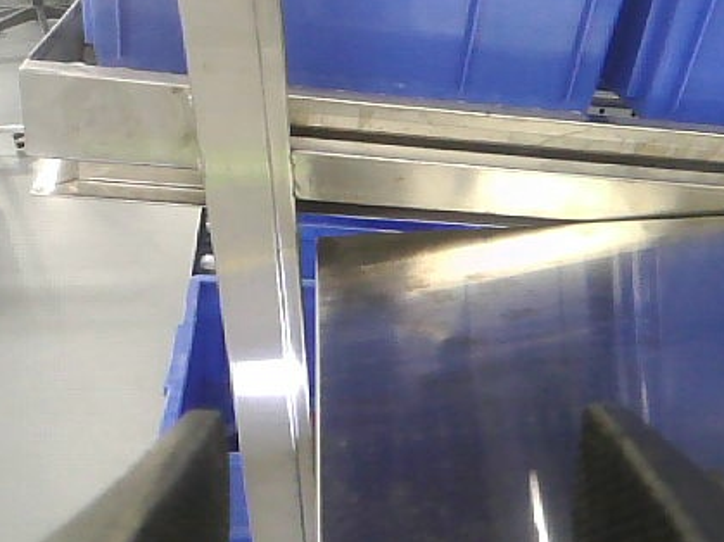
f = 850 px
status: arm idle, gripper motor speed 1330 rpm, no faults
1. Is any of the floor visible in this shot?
Yes, pale grey floor shows on the left side.
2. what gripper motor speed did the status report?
1330 rpm
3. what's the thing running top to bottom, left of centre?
A shiny metal post
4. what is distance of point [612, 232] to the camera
66.4 cm
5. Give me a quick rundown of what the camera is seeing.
It's a close view of a shiny metal rack with an upright post and horizontal rails. There are blue plastic bins on it and a reflective metal panel at the lower right. Two blurry dark shapes, likely the gripper fingers, poke in at the bottom, and a pale grey floor shows on the left.
